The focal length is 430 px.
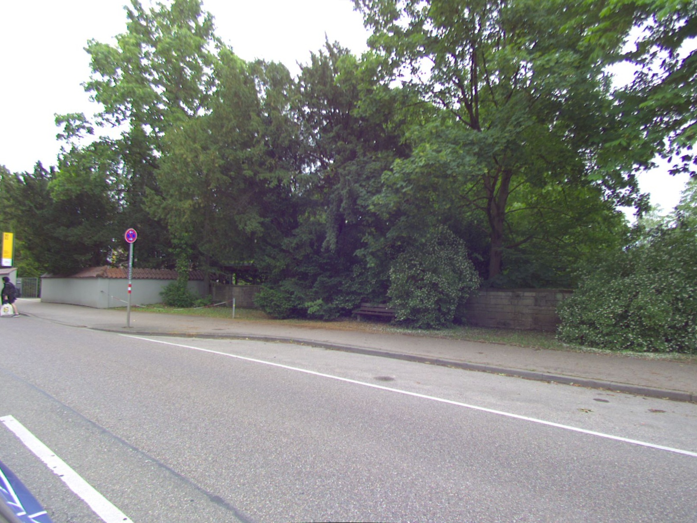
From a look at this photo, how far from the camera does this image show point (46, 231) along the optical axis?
21777 mm

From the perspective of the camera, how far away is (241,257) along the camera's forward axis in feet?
61.6

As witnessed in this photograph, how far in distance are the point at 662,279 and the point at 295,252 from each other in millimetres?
11122

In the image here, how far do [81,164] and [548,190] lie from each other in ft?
66.7

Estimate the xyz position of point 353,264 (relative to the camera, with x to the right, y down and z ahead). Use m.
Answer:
(0.23, 0.12, 17.88)

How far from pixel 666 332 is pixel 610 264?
6.55 ft

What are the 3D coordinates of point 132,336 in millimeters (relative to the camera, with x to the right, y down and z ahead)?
(-5755, 1935, 11548)

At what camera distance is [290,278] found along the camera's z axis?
55.0 ft

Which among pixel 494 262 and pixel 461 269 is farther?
pixel 494 262

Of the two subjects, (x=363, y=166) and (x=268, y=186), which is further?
(x=268, y=186)

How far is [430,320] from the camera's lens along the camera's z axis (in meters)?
13.1

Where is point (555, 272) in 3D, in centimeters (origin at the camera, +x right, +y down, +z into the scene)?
(663, 34, 1393)

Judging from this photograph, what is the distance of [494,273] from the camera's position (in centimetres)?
1528

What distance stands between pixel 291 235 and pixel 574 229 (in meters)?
11.0

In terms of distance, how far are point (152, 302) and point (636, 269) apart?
2143cm

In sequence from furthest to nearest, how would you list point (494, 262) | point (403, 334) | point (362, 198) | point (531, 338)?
point (494, 262)
point (362, 198)
point (403, 334)
point (531, 338)

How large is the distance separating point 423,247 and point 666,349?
689 centimetres

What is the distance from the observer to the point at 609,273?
1047 cm

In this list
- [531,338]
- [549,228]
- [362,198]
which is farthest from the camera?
[549,228]

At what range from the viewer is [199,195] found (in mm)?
15766

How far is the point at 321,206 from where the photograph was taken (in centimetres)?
1703

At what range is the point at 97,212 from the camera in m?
23.1

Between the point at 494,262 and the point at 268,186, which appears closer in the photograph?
the point at 494,262
